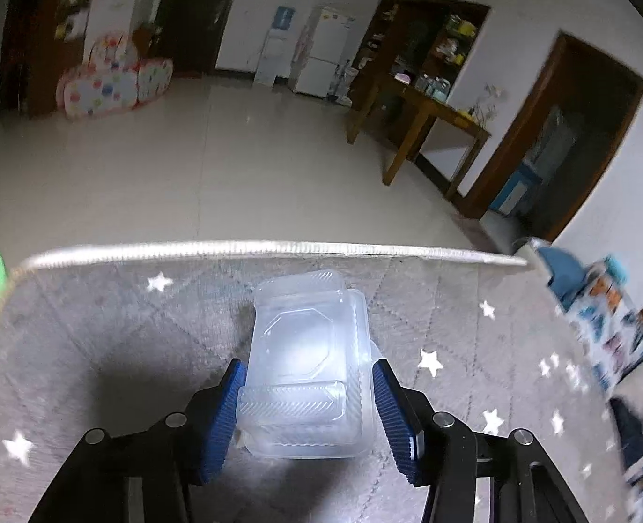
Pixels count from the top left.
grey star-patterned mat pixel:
(97, 325)
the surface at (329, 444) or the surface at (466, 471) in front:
The surface at (466, 471)
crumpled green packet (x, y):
Not found
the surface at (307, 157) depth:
204.1 cm
